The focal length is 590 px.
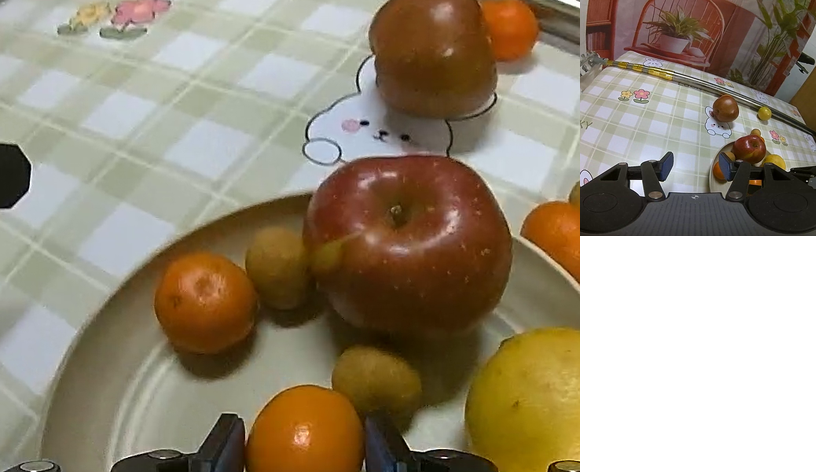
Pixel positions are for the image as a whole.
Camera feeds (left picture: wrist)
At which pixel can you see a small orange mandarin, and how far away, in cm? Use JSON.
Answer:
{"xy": [302, 452], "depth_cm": 13.7}

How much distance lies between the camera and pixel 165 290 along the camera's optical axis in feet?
0.659

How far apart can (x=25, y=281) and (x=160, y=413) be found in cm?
10.0

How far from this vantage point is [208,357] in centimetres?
21.3

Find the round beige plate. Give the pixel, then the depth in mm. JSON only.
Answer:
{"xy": [112, 355], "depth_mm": 206}

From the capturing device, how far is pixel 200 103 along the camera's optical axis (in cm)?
31.0

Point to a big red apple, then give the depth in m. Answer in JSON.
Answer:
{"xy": [408, 245], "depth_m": 0.166}

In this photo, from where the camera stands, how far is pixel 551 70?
299 mm

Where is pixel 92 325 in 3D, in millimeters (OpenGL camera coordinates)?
(-72, -32, -203)

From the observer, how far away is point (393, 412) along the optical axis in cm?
17.7

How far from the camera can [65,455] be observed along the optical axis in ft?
0.590

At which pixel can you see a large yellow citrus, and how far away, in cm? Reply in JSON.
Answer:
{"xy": [561, 409], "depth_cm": 13.5}

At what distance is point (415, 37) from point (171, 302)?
0.153m

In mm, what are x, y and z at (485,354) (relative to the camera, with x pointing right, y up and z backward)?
(69, -41, -198)

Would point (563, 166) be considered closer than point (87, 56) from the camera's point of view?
Yes

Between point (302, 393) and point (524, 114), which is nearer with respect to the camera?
point (302, 393)

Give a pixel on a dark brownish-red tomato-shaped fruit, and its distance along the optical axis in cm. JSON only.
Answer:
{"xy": [433, 60], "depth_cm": 24.3}

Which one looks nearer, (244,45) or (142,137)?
(142,137)

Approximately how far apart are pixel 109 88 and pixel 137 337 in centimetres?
17.9

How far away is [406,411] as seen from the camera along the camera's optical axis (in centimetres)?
17.9

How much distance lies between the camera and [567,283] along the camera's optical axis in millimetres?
186

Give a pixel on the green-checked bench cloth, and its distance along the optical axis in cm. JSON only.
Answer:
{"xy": [206, 70], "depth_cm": 32.6}

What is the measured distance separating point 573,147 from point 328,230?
0.158 m
